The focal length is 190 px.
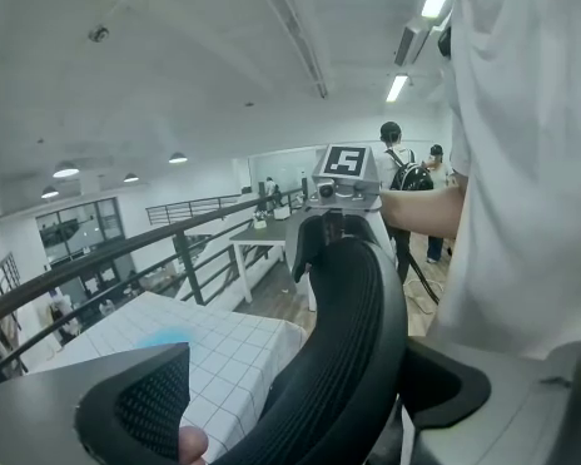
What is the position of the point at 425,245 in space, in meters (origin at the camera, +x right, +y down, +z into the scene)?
(2.372, 0.196, 2.940)

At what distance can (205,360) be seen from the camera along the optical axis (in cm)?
45.6

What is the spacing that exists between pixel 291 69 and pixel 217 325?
4412 millimetres

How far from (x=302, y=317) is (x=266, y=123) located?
202.71 inches

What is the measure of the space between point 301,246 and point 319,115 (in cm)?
539.9

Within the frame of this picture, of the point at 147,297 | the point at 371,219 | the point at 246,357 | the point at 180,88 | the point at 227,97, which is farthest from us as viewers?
the point at 227,97

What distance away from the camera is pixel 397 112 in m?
4.034

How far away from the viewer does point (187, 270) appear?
55.50 inches

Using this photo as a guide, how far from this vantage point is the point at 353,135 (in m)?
4.561

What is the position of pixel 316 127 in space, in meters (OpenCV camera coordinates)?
(0.685, -2.839, 4.766)

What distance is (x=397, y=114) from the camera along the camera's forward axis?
405.7cm

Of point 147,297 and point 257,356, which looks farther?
point 147,297

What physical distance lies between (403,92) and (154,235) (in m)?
5.322

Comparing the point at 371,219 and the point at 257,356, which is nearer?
the point at 371,219

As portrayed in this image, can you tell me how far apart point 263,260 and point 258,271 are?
1.094 ft

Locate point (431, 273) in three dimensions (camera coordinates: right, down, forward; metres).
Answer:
(1.812, 0.512, 2.080)

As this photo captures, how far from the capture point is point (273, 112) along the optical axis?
4.809 m

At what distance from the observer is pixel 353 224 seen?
10.22 inches

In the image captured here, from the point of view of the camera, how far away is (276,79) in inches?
138.98

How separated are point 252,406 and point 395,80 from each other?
4.157 m

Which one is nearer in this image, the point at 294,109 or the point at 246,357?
the point at 246,357

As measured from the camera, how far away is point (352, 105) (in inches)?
169.16

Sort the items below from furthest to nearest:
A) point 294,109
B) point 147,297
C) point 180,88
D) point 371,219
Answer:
point 294,109, point 180,88, point 147,297, point 371,219
